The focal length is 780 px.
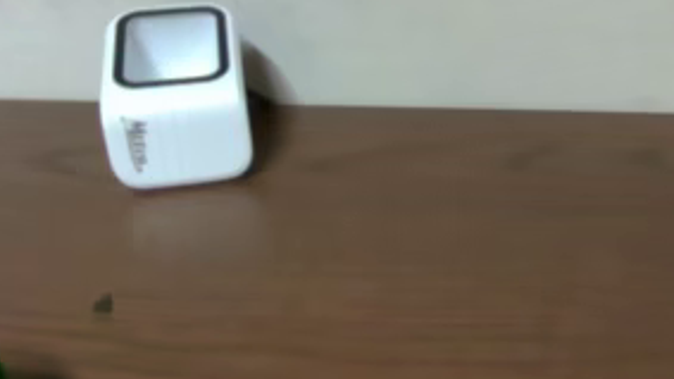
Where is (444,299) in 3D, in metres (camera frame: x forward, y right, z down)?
(0.392, 0.056, 0.056)

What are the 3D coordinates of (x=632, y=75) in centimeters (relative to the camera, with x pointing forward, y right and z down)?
(55.9, 22.4, -8.7)

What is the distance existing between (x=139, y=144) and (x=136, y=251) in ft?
0.251

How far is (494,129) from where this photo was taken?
0.566 m

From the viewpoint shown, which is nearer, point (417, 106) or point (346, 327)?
point (346, 327)

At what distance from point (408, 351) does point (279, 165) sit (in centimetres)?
21.8

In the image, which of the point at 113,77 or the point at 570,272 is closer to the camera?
the point at 570,272

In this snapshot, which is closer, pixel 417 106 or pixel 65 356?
pixel 65 356

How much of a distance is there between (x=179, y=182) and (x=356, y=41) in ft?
0.572

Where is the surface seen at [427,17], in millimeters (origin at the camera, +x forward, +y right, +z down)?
(577, 69, -127)

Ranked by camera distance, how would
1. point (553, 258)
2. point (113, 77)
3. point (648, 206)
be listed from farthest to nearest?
point (113, 77) > point (648, 206) > point (553, 258)

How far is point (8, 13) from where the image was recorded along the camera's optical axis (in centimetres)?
65.8

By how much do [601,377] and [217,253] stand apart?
22.7 centimetres

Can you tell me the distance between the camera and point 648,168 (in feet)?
1.609

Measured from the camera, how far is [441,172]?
512 mm

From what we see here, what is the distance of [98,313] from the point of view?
417mm

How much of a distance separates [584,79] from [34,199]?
388 mm

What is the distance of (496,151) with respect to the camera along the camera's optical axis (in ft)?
1.751

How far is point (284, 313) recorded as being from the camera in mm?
397

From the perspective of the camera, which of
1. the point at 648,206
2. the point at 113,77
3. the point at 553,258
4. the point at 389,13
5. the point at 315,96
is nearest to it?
the point at 553,258

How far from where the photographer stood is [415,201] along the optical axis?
0.483 meters

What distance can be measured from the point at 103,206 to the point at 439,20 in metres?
0.265

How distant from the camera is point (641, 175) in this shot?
482mm
